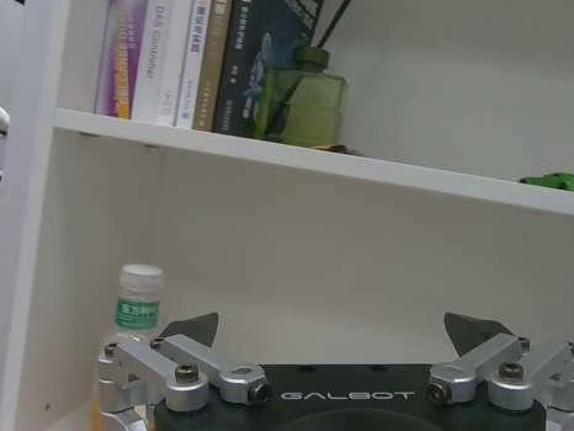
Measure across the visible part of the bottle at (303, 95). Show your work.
Physical span: about 9.1 cm
Endpoints: (262, 89), (343, 102)
Apparent span = sqrt((343 - 262)^2 + (102 - 89)^2) = 82 px
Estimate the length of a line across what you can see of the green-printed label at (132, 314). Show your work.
Physical span: about 3.8 cm
Endpoints: (116, 313), (156, 317)
Apparent span = sqrt((156 - 116)^2 + (317 - 313)^2) = 40 px
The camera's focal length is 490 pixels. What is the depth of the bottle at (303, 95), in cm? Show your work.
Distance = focal length * physical span / apparent span = 490 * 9.1 / 82 = 54.4 cm
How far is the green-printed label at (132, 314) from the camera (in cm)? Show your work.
Distance = focal length * physical span / apparent span = 490 * 3.8 / 40 = 46.5 cm
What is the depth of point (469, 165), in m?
0.627
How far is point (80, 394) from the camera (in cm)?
58.6
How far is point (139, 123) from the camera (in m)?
0.442
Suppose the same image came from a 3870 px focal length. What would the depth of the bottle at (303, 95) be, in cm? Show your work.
Distance = focal length * physical span / apparent span = 3870 * 9.1 / 82 = 429.5 cm
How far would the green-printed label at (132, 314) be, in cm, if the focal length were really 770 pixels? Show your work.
Distance = focal length * physical span / apparent span = 770 * 3.8 / 40 = 73.2 cm
